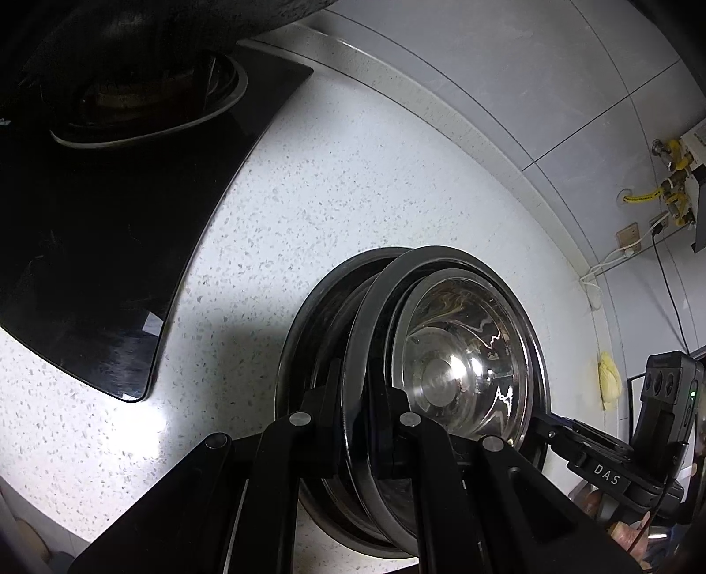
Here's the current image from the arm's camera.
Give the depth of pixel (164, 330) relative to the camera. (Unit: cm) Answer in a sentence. Along the camera's viewing axis, pixel (164, 330) is 10.9 cm out.
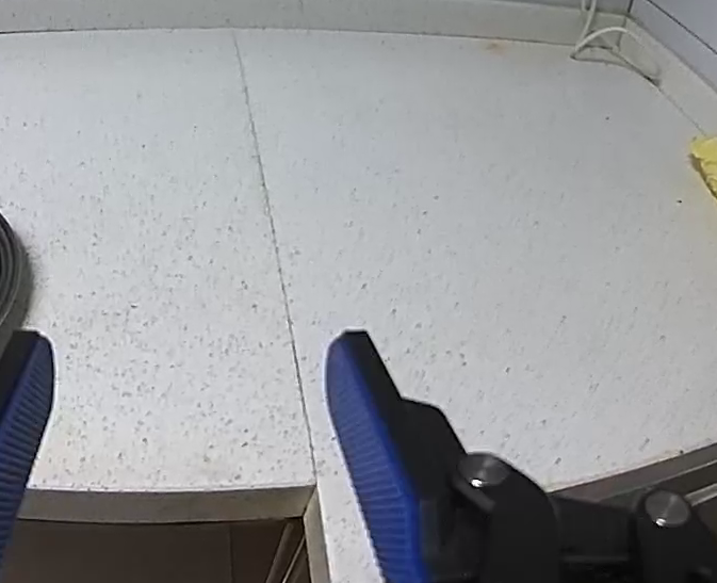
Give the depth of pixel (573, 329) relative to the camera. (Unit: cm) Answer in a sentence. Along the camera's viewing axis, pixel (573, 329) is 45.7 cm out.
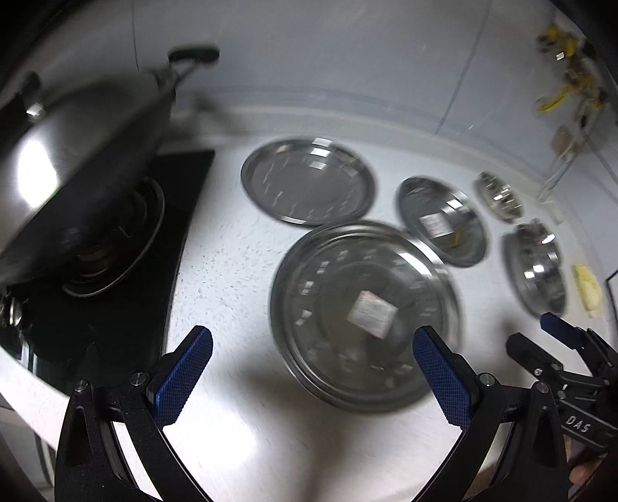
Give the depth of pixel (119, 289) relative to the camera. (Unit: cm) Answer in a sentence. Along the camera's viewing axis, pixel (119, 289) is 21.1 cm out.
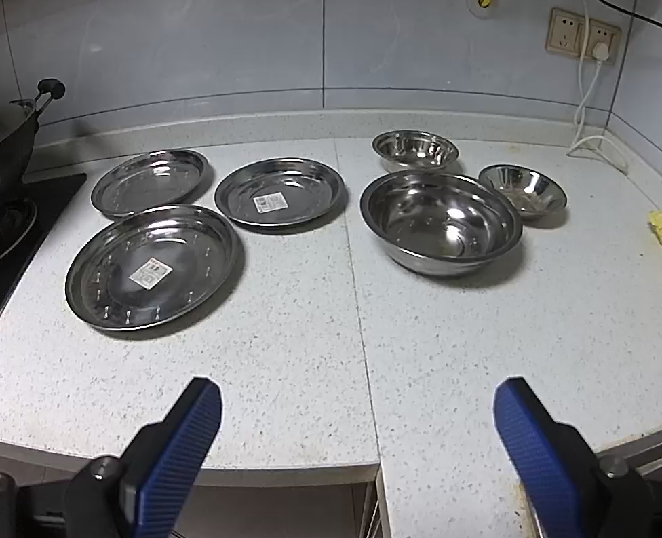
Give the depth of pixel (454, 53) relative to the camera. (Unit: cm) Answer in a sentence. Along the camera's viewing axis, pixel (454, 53) is 62.1 cm out.
